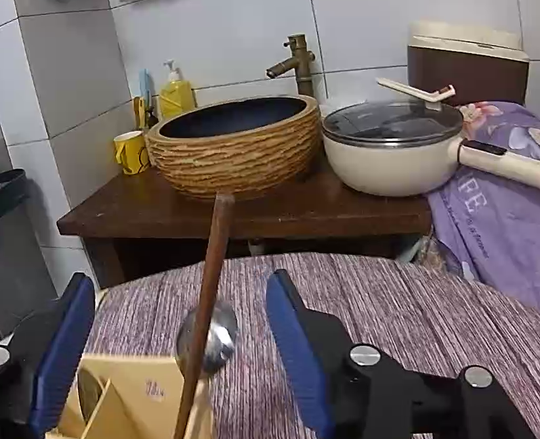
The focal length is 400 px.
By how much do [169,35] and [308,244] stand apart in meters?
0.73

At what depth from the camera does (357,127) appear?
72.4 centimetres

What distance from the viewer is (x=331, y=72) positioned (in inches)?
40.59

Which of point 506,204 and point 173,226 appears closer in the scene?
point 506,204

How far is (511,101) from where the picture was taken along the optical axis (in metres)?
0.76

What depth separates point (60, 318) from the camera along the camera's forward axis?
8.8 centimetres

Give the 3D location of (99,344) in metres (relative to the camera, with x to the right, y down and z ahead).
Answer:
(-0.203, 0.160, 0.451)

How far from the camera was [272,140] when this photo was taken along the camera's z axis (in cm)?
73.4

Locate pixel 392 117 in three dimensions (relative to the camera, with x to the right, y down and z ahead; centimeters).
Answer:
(23.8, -18.5, 72.9)

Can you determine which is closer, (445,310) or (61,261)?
(445,310)

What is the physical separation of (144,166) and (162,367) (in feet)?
3.07

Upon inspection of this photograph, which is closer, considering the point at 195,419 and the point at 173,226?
the point at 195,419

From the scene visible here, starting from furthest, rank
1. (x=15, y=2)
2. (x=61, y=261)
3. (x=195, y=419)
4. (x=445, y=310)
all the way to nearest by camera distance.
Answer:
(x=61, y=261), (x=15, y=2), (x=445, y=310), (x=195, y=419)

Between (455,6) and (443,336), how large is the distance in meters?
0.88

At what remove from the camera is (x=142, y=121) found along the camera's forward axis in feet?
3.63

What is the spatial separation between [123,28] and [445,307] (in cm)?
111.3

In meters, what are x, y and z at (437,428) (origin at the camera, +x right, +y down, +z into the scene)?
(0.040, 0.047, 0.077)

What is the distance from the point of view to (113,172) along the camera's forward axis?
3.502 ft

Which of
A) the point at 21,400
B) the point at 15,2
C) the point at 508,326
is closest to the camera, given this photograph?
the point at 21,400

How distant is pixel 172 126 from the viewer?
0.93 meters

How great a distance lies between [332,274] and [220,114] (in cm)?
61.2

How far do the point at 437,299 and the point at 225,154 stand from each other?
17.55 inches

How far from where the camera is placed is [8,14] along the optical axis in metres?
0.68
